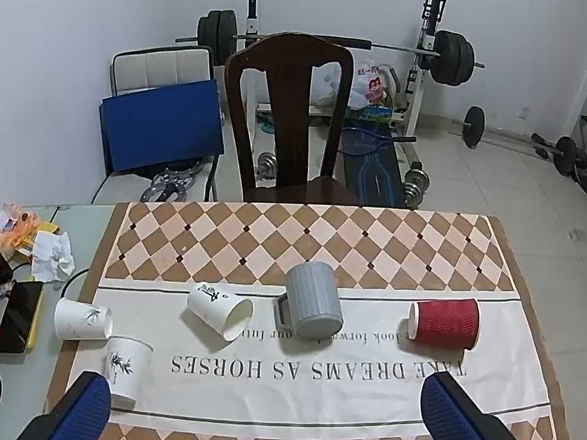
Which way should I push the red ribbed paper cup at 443,325 to get it farther from the grey mug: left or right, from the camera's view?
right
In a mirrored copy of the camera image, which side of the grey mug would the white paper cup at 218,310 appear on: right or left?
right
If the gripper drifted off the red ribbed paper cup at 443,325 and ended up over the white paper cup at 218,310, which way did it drift, left or right?
left
